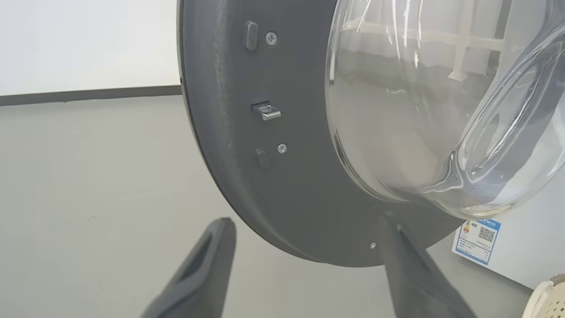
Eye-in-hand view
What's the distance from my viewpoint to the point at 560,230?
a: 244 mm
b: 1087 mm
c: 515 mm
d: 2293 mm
c
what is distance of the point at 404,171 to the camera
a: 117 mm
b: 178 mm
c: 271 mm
c
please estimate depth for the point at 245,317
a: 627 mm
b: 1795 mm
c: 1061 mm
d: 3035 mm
a
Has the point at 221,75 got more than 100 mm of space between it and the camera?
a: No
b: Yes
b
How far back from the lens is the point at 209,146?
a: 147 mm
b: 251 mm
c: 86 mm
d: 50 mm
b
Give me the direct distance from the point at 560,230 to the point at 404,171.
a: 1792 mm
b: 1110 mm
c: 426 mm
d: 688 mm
c
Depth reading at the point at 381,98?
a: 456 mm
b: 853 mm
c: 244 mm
c
